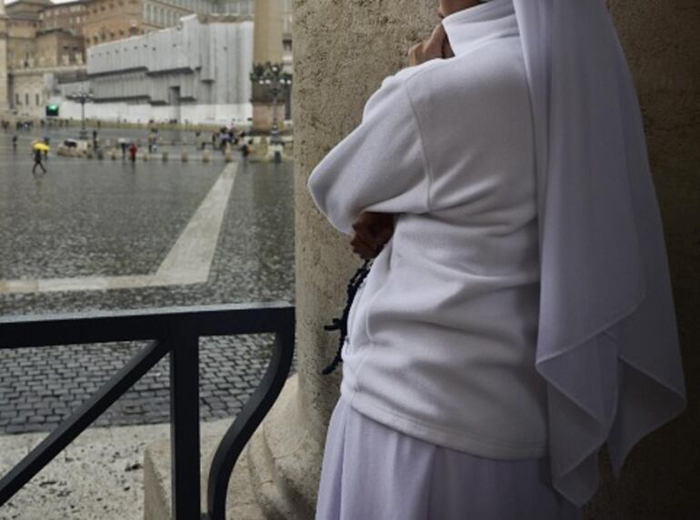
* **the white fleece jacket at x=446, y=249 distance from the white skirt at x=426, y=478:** 0.4 m
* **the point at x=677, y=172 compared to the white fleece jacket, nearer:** the white fleece jacket
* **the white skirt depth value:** 2.3 m
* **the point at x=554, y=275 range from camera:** 2.3 m
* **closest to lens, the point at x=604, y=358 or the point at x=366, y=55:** the point at x=604, y=358
